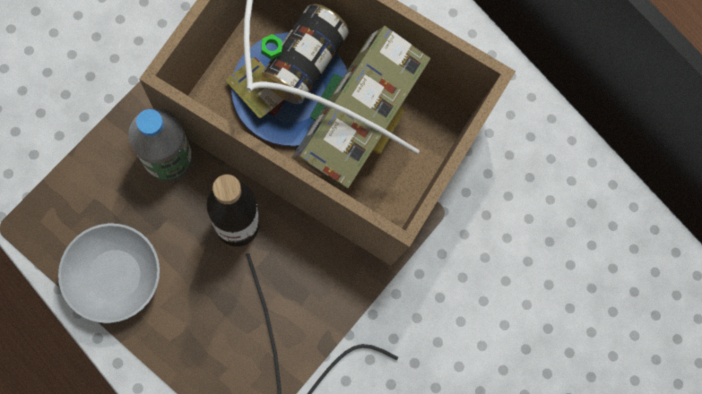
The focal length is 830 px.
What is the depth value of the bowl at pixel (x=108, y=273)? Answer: 110.2 cm
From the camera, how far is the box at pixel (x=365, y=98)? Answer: 101.8 cm
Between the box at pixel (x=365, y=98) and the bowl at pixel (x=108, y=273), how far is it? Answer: 41.6 cm
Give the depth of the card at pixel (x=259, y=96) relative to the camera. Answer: 113.7 cm
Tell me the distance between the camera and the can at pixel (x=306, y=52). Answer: 107.4 cm
